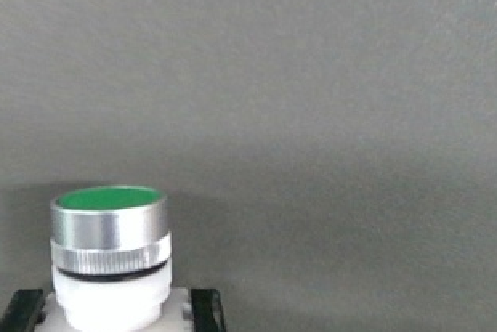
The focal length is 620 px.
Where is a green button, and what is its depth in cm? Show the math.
Pixel: (105, 198)
Edge pixels: (60, 198), (161, 198)
Apparent size = 161 - 60 = 101 px
Physical size ≈ 2.4 cm
Distance = focal length × physical size / apparent size = 620 × 2.4 / 101 = 14.7 cm
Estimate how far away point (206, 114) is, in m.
0.172
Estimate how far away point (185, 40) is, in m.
0.169
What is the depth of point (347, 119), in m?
0.173
